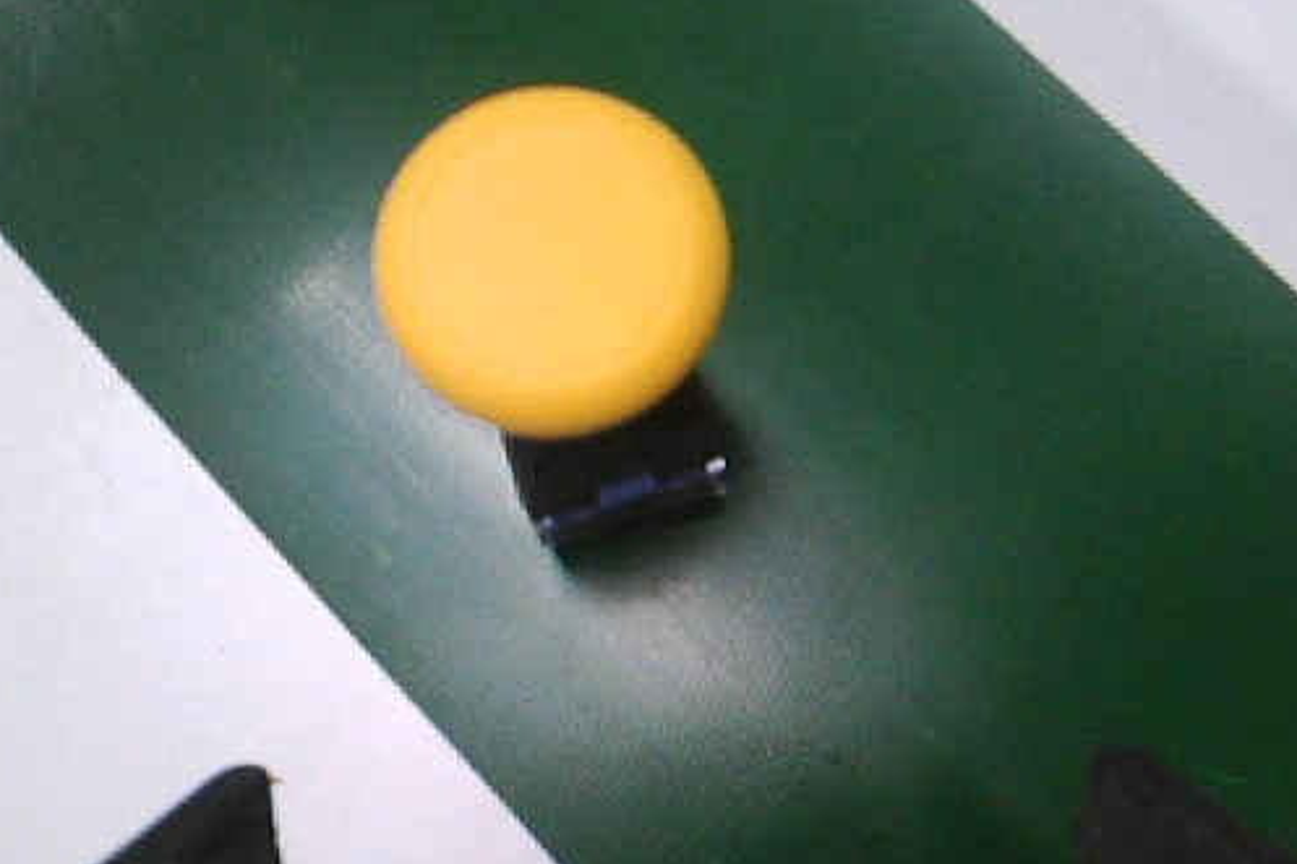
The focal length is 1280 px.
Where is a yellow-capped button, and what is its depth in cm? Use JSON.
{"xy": [554, 236], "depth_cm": 9.9}
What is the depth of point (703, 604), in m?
0.20
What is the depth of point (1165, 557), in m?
0.20
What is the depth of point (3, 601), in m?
0.28
